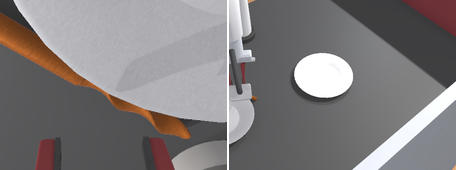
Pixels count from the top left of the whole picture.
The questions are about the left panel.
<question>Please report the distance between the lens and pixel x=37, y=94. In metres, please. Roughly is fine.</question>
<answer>0.17m</answer>
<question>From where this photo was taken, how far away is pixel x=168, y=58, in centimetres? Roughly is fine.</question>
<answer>15cm</answer>
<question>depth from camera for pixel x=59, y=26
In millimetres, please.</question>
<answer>125mm</answer>
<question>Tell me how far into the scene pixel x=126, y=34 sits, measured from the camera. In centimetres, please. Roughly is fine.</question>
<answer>14cm</answer>
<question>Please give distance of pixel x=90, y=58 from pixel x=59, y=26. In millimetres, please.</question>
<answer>18mm</answer>
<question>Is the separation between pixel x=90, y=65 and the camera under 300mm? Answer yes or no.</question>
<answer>yes</answer>
